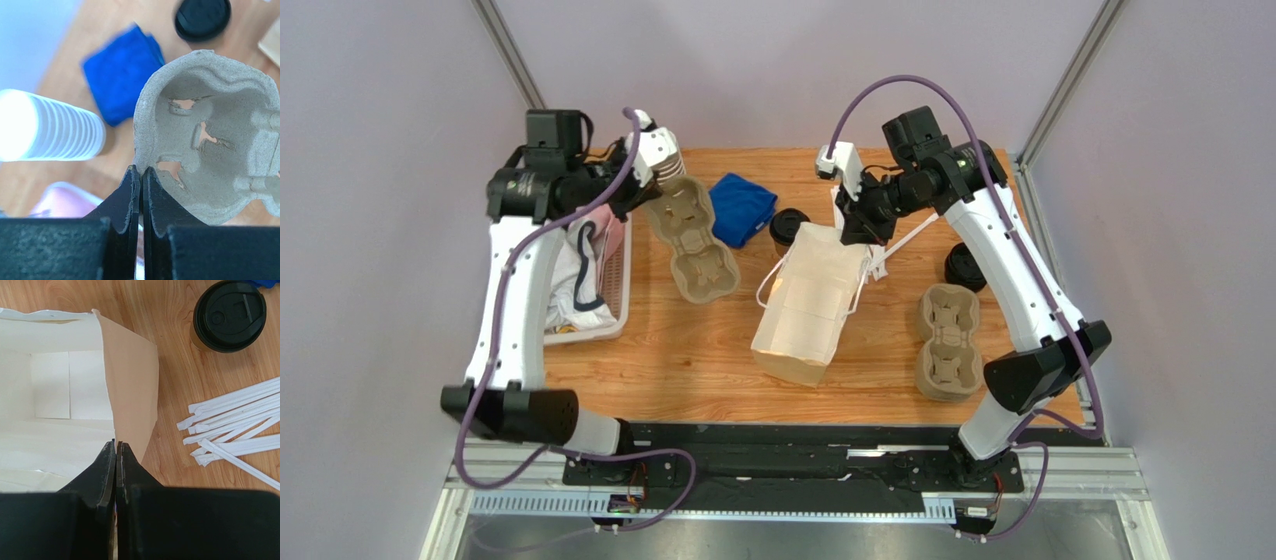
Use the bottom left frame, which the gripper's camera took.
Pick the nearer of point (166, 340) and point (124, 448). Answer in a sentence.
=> When point (166, 340) and point (124, 448) are compared by distance to the camera, the closer is point (124, 448).
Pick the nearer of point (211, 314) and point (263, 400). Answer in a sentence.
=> When point (211, 314) and point (263, 400) are compared by distance to the camera, the closer is point (211, 314).
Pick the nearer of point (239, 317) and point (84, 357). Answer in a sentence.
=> When point (239, 317) and point (84, 357) are compared by distance to the camera, the closer is point (239, 317).
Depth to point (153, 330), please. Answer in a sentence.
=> The depth of point (153, 330) is 16.3 inches.
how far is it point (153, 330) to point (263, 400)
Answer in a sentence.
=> In the real scene, point (153, 330) and point (263, 400) are separated by 8.4 inches, point to point.
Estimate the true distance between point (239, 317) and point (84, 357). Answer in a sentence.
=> Point (239, 317) and point (84, 357) sit about 9.0 inches from each other.
